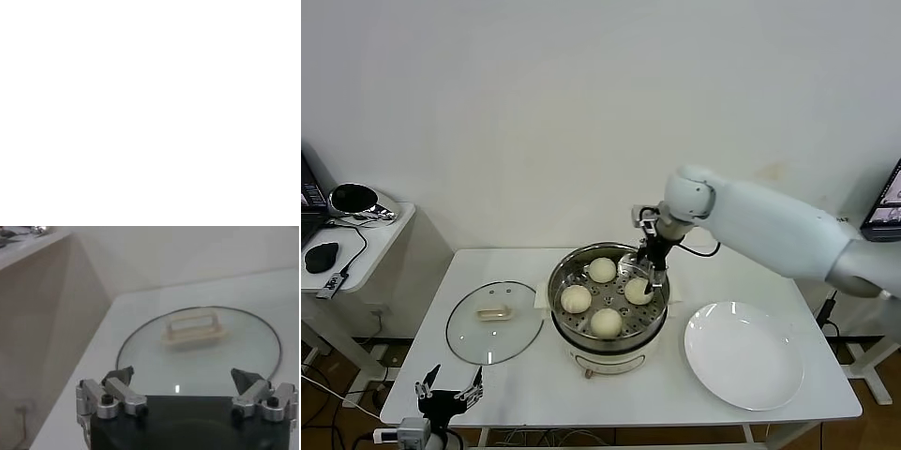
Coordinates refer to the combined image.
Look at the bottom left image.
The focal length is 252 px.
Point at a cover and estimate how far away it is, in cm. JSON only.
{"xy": [199, 349], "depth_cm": 44.2}
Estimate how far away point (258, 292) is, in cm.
58.4
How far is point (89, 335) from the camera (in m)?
0.831
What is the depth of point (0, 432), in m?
1.097
